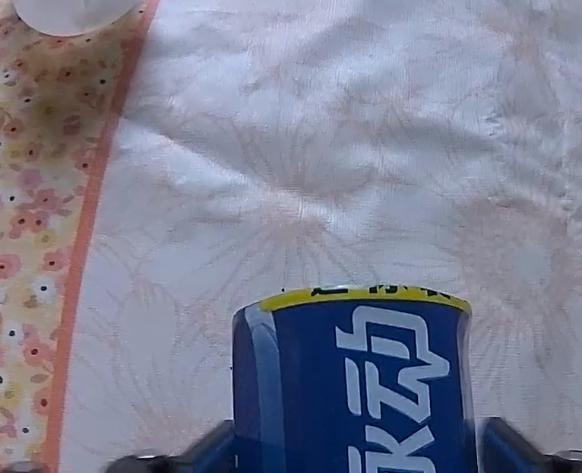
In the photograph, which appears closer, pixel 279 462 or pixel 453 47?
pixel 279 462

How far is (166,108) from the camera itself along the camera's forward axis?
0.212 meters

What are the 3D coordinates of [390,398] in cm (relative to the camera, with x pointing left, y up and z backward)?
(-1.9, -3.2, -10.8)

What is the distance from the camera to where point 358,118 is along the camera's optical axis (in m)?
0.211

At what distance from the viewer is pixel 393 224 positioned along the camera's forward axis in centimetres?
19.5

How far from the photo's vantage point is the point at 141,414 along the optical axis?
171mm

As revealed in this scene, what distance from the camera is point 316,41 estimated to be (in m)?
0.225

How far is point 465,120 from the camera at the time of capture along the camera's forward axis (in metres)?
0.211

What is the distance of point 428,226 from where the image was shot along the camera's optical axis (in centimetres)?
19.5

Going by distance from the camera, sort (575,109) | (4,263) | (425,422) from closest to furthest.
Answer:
1. (425,422)
2. (4,263)
3. (575,109)

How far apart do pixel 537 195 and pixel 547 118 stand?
39mm

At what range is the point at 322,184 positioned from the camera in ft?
0.658

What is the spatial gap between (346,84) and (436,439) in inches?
5.87

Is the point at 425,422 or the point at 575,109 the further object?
the point at 575,109

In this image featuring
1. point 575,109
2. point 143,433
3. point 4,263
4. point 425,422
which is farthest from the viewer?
point 575,109

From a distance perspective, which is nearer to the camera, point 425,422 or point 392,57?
point 425,422

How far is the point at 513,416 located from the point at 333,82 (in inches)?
5.53

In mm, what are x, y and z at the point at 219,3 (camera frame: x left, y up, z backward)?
(33, 102, -233)

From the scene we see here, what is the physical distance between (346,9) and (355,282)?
0.123 metres

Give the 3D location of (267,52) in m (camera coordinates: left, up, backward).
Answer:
(0.011, 0.074, -0.222)

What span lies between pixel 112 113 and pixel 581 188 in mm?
186

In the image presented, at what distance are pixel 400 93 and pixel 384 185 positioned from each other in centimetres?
4.2

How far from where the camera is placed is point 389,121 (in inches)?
8.29
